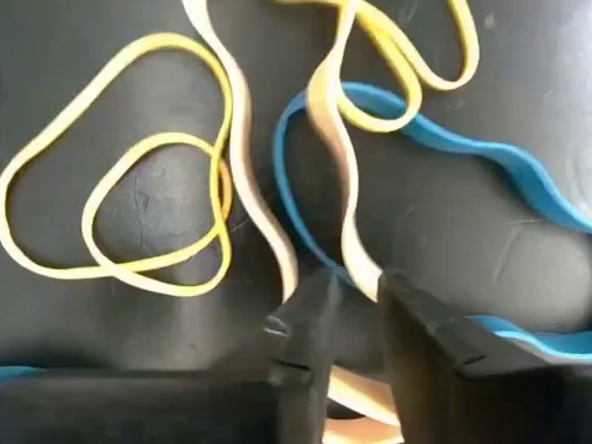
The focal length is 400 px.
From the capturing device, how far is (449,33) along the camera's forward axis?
0.13 metres

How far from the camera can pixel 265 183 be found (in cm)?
13.1

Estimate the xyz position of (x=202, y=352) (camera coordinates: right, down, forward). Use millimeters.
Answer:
(-30, 42, 132)

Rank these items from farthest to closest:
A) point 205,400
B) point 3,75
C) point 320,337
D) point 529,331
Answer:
point 529,331 → point 3,75 → point 320,337 → point 205,400

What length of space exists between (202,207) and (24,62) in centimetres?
6.5

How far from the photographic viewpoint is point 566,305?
0.14m

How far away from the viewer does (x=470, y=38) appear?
0.13 metres

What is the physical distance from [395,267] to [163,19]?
0.11 meters

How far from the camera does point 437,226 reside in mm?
138

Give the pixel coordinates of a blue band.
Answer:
(574, 234)

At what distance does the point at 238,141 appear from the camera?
123 millimetres

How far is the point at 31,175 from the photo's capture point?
124 millimetres

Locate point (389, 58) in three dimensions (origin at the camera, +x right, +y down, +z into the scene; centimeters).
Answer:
(3.1, -5.4, 13.1)

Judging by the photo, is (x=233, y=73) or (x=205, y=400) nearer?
(x=205, y=400)

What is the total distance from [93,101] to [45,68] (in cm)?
1.6

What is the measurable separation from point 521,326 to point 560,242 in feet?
0.12

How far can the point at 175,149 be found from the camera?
0.13 metres

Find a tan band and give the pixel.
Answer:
(345, 185)

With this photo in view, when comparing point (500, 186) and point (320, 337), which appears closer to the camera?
point (320, 337)
